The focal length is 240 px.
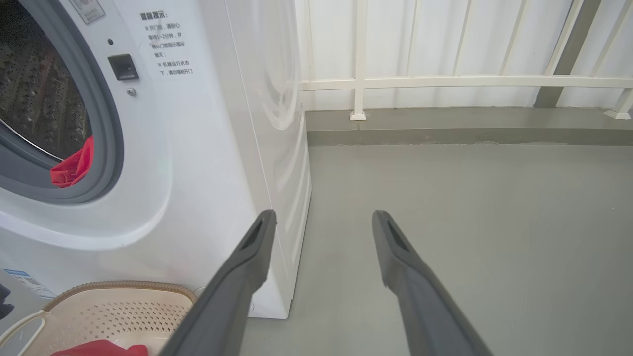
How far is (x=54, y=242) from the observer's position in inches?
13.71

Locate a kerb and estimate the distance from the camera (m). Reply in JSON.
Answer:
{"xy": [444, 129], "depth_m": 0.899}

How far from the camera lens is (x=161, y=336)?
1.395 feet

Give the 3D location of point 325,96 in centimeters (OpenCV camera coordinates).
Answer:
(4.3, -33.6, 101.8)

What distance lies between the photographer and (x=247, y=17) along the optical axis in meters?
0.23

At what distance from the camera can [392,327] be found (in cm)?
42.3

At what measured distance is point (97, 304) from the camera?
395 millimetres

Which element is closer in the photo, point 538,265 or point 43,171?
point 43,171

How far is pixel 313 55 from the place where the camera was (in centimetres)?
93.4

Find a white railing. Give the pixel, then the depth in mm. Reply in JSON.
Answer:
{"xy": [444, 82], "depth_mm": 870}

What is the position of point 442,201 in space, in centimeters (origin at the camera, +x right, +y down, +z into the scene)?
(35.3, 7.0, 66.8)

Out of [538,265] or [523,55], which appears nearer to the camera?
[538,265]

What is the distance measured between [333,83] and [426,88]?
0.42 meters

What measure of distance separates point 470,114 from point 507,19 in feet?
1.15

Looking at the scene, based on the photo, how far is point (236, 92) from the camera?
219 mm

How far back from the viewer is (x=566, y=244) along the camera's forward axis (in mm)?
517

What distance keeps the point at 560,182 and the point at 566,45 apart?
0.60 m

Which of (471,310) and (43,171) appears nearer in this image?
(43,171)

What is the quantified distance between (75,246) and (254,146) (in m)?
0.34
